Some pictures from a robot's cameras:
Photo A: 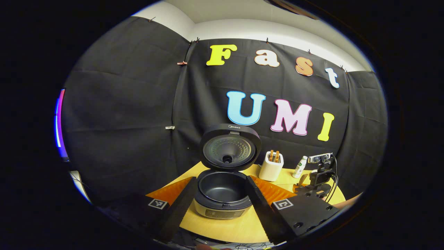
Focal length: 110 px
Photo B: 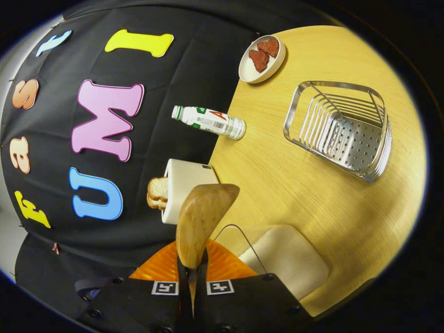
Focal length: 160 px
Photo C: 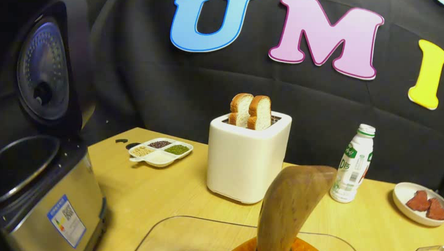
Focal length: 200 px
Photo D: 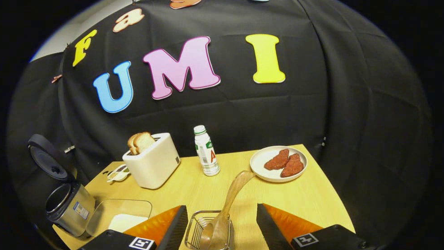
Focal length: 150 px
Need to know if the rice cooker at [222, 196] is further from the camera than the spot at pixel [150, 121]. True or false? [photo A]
false
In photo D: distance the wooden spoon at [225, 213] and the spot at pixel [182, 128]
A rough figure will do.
~58cm
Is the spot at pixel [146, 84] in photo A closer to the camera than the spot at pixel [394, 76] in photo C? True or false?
false
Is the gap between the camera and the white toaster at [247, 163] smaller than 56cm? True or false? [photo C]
true
